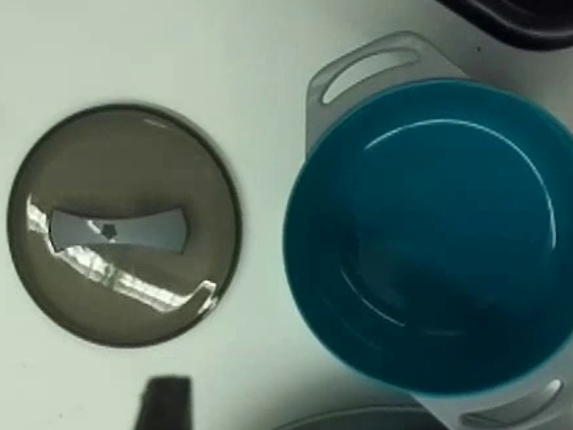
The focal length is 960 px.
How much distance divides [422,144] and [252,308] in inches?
4.25

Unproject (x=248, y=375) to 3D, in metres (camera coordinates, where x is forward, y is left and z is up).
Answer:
(0.441, 0.018, -0.075)

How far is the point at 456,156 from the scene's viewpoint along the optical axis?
0.397m

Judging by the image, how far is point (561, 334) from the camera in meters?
0.330

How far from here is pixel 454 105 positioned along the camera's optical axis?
1.204 feet

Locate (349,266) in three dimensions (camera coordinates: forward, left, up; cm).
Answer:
(42.1, -2.7, -2.3)

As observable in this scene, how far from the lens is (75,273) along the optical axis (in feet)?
1.470

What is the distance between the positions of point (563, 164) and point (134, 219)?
0.189 metres

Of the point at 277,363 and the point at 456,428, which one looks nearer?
the point at 456,428

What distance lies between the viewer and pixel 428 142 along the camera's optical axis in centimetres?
39.9

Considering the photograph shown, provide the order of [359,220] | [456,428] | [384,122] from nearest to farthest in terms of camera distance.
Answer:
[456,428] < [384,122] < [359,220]

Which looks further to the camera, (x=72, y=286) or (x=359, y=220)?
(x=72, y=286)

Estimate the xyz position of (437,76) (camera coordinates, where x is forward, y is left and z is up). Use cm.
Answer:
(33.6, -5.1, 4.7)

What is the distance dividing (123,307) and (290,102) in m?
0.122

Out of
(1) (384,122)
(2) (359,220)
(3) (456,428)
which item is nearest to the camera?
(3) (456,428)

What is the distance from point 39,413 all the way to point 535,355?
0.246m

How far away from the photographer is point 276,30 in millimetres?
423

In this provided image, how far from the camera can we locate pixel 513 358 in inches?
13.69

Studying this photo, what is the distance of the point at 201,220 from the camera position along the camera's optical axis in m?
0.435

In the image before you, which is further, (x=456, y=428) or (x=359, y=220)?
(x=359, y=220)

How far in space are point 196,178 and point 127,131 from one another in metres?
0.038

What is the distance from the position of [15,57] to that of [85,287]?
0.111 m

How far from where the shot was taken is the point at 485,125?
38.4 cm
